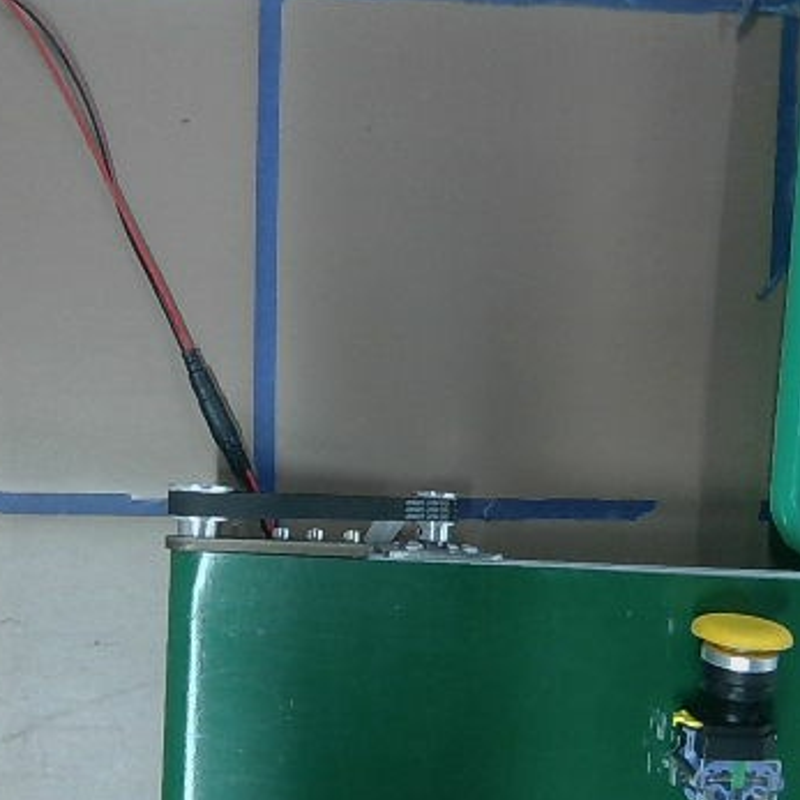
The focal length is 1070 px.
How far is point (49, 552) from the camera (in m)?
0.493
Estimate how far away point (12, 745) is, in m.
0.497
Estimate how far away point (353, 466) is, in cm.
50.0
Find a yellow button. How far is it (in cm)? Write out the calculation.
Position in the image: (736, 632)
Endpoints: (695, 634), (791, 634)
Size in pixels = 791 - 695 = 96 px
Actual size ≈ 3.8 cm
Distance from the camera = focal length · actual size / size in pixels = 1070 · 3.8 / 96 = 42.4 cm
